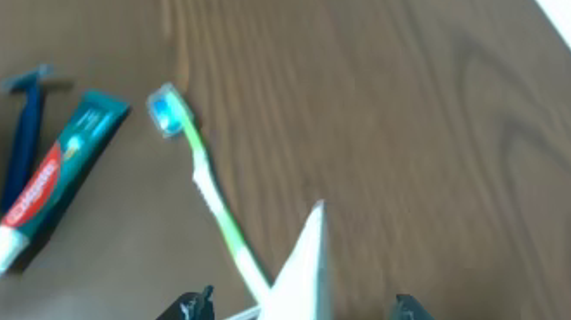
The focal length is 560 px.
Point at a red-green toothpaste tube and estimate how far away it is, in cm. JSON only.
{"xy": [44, 199], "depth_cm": 37.0}
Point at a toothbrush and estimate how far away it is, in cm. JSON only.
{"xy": [170, 113], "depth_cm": 42.4}
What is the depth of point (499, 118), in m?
0.464
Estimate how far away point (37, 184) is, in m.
0.373
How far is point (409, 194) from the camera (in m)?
0.419
